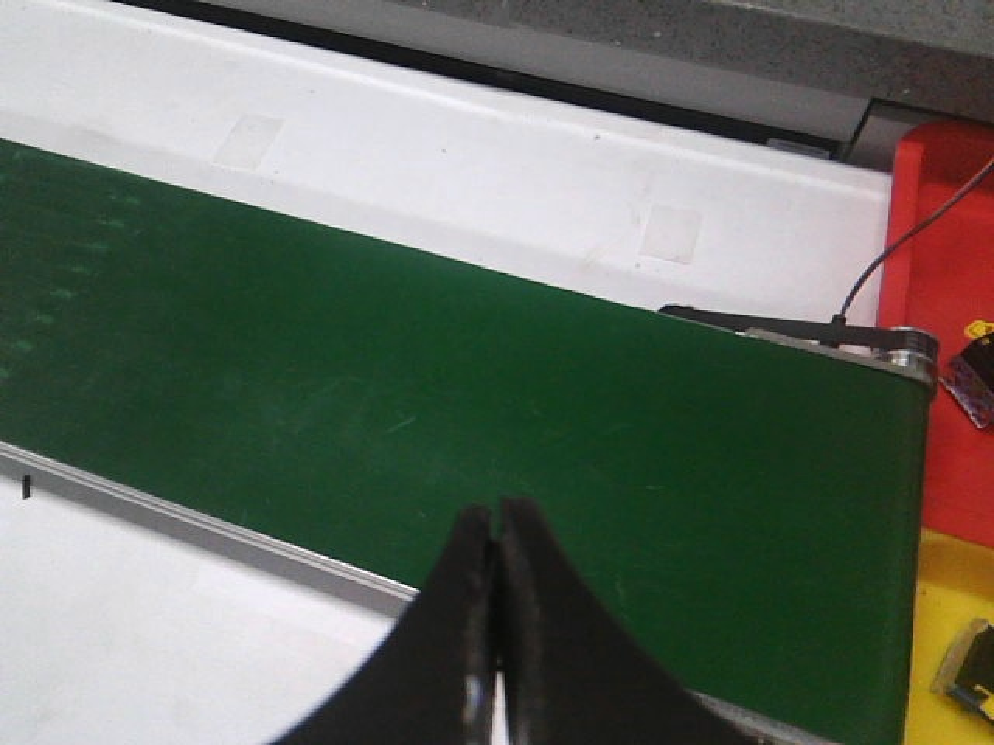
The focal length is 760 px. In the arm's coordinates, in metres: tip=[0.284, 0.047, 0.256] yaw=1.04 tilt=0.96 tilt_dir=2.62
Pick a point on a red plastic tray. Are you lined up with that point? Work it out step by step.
Red plastic tray: pixel (937, 287)
Spot straight below the gripper: (519, 735)
Error right in the picture: about 0.233 m
Error up in the picture: about 0.225 m
Picture right, in the arm's axes = (cos(yaw), sin(yaw)) = (cos(1.04), sin(1.04)) = (0.506, 0.862)
Picture up, in the arm's axes = (-sin(yaw), cos(yaw)) = (-0.862, 0.506)
Move = error right * picture right + error up * picture up = 0.233 * (0.506, 0.862) + 0.225 * (-0.862, 0.506) = (-0.076, 0.315) m
Target = tip + move = (0.284, 0.047) + (-0.076, 0.315) = (0.208, 0.362) m
Distance to move = sqrt((-0.076)^2 + 0.315^2) = 0.324 m
Lined up (within 0.02 m)? 0.324 >= 0.02, so no
